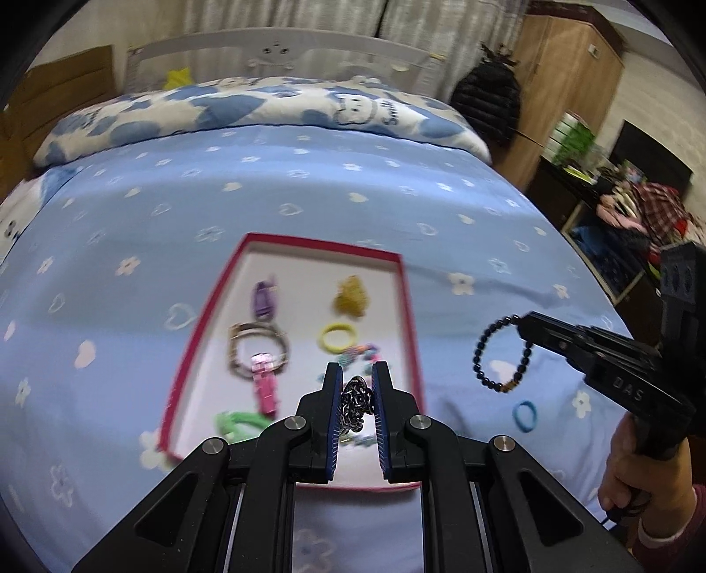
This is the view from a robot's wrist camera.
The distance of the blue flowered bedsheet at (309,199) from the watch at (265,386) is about 36.0 cm.
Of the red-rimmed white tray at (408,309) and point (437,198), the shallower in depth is the red-rimmed white tray at (408,309).
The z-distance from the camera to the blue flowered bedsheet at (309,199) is 46.6 cm.
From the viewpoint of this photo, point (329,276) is 34.6 cm away.
